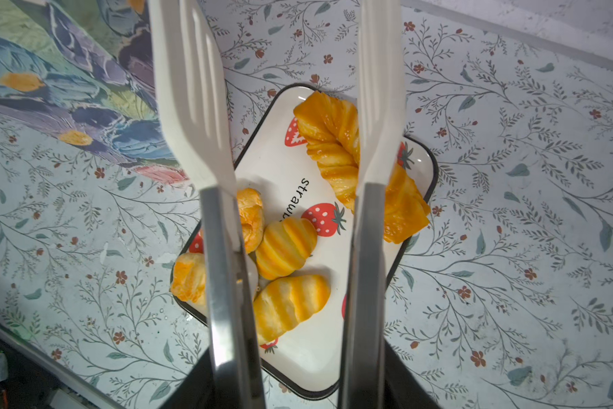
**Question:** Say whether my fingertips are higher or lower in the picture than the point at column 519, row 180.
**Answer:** Lower.

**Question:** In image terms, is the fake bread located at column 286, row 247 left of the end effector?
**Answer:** Yes.

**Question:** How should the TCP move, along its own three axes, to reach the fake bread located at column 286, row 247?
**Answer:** 14 millimeters left / 91 millimeters down / 167 millimeters forward.

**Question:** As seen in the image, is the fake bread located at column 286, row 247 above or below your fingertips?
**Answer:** Above.

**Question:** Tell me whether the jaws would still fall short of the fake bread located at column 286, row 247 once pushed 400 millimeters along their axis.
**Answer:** No.

